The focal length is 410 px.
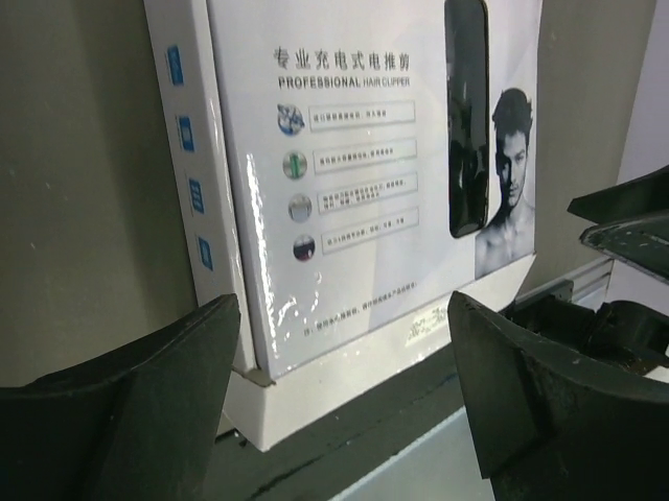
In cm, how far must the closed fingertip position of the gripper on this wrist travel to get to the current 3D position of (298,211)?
6.1

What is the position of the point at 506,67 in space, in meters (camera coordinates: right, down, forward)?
(0.116, -0.128, 0.281)

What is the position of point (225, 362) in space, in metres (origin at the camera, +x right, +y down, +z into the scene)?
(-0.037, 0.036, 0.131)

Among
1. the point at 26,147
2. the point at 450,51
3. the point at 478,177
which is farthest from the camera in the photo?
the point at 478,177

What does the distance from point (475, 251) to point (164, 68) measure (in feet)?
0.733

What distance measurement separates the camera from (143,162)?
205 mm

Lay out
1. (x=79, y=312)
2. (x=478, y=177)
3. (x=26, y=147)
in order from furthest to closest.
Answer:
(x=478, y=177), (x=79, y=312), (x=26, y=147)

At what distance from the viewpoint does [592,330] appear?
51.4 centimetres

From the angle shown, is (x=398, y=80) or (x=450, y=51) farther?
(x=450, y=51)

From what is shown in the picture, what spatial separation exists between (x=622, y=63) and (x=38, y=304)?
0.735 meters

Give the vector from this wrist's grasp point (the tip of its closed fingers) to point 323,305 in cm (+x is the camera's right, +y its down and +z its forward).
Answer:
(-0.9, 0.9, 6.3)

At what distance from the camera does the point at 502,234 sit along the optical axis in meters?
0.311

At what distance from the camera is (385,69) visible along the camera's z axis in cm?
21.0

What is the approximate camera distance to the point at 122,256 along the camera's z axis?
20.9 cm

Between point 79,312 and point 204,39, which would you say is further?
point 79,312

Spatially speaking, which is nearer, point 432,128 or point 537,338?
point 537,338

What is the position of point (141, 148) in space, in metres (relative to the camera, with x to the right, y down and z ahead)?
(-0.099, -0.051, 0.203)

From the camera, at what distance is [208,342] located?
0.115 metres

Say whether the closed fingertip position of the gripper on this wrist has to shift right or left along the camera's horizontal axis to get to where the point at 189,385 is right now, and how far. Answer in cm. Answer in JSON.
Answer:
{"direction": "left", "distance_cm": 3.8}

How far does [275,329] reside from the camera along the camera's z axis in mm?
197

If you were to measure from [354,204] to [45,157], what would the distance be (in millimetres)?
143

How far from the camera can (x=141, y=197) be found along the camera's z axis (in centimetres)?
20.8

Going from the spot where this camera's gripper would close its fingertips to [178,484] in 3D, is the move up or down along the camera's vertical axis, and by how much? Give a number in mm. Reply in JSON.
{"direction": "down", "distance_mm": 36}

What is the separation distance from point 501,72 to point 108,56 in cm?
23.8

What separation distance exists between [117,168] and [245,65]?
0.086 meters

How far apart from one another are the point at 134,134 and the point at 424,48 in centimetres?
16.0

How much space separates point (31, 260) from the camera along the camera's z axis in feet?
0.603
